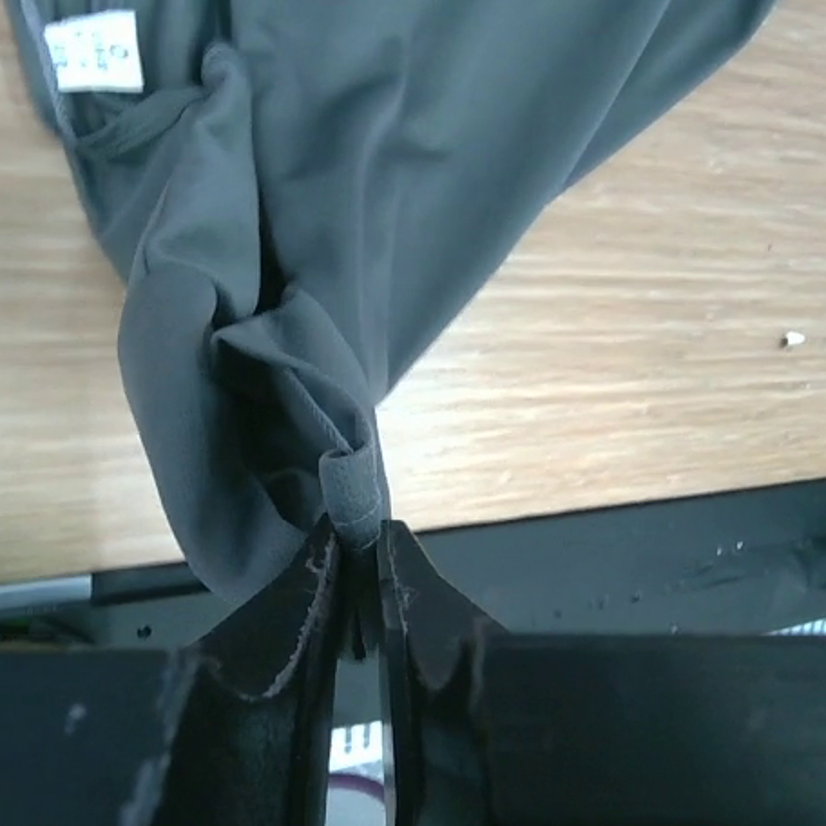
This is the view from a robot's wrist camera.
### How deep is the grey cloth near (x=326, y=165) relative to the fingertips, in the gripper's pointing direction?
7.6 in

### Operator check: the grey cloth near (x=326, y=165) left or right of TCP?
left

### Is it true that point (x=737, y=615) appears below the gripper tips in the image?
yes

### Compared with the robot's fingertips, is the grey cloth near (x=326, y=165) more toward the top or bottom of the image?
top

